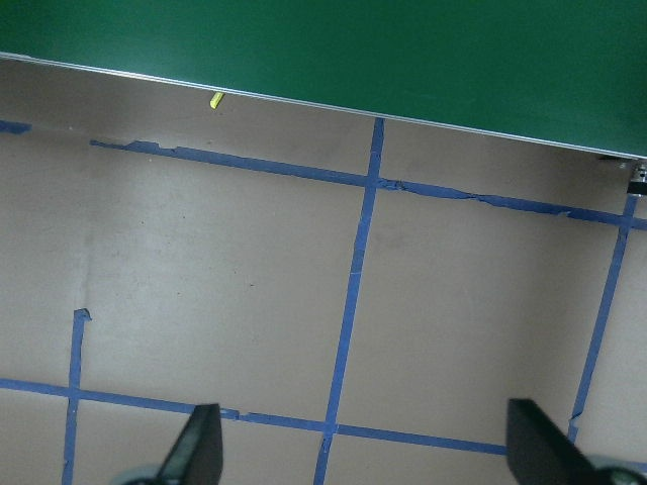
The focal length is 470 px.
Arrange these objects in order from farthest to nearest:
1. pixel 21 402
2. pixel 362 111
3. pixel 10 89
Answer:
pixel 21 402
pixel 10 89
pixel 362 111

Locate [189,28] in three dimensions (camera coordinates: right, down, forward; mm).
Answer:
(-100, -154, 337)

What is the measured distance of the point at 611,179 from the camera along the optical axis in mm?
427

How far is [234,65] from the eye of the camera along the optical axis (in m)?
0.34

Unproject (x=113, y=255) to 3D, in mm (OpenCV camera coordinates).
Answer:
(-197, 12, 430)

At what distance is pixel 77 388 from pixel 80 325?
0.209 ft

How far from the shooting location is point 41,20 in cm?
33.3

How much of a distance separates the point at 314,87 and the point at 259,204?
0.13 m

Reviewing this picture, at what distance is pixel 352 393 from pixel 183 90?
0.32 m

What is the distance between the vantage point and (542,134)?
350 millimetres

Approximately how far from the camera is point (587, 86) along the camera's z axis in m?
0.35

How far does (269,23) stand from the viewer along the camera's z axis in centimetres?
33.8

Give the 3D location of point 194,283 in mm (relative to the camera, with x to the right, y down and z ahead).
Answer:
(-124, 39, 435)

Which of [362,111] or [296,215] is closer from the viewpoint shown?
[362,111]

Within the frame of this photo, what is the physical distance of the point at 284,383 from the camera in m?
0.45

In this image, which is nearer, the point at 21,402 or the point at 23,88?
the point at 23,88

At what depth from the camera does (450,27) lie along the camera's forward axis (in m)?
0.34

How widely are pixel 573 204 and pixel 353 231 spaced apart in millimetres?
204

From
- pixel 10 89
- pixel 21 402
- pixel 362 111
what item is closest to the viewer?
pixel 362 111

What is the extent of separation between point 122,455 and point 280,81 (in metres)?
0.39

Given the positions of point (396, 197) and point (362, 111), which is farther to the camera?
point (396, 197)

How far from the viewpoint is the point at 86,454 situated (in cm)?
46.0

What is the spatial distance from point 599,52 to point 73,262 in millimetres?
472
